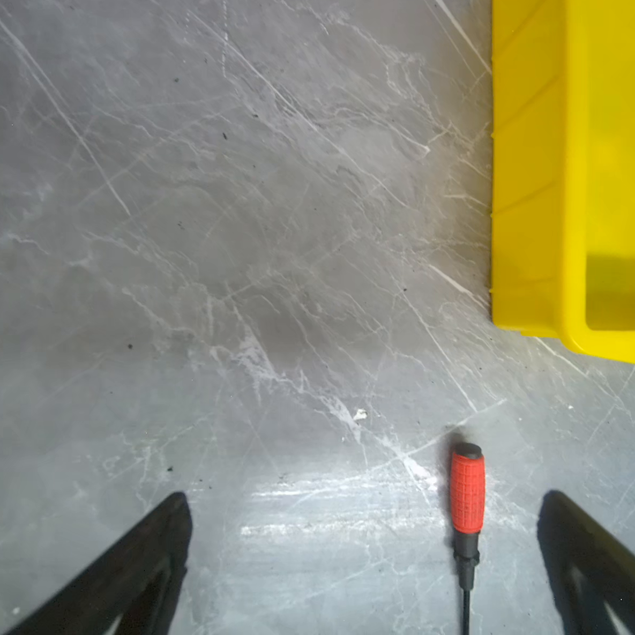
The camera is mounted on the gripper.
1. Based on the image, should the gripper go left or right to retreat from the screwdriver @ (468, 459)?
left
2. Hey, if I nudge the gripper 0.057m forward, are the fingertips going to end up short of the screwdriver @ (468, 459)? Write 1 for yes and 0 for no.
1
